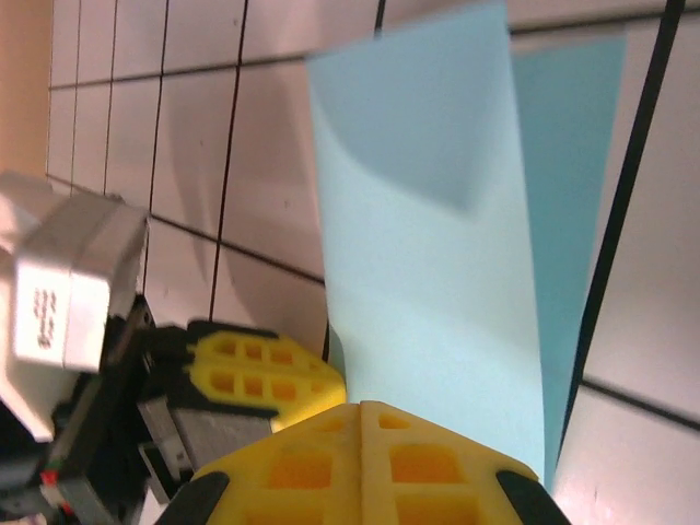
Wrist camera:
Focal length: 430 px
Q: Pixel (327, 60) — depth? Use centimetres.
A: Estimated at 19.1 centimetres.
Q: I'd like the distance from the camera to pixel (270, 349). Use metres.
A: 0.185 metres from the camera.
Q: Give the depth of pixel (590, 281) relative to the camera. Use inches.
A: Estimated at 4.8 inches.
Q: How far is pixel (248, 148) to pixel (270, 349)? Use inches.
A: That's roughly 4.4 inches.
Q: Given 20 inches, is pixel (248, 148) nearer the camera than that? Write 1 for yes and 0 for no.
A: 1
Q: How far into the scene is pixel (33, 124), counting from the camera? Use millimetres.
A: Maybe 565 millimetres.
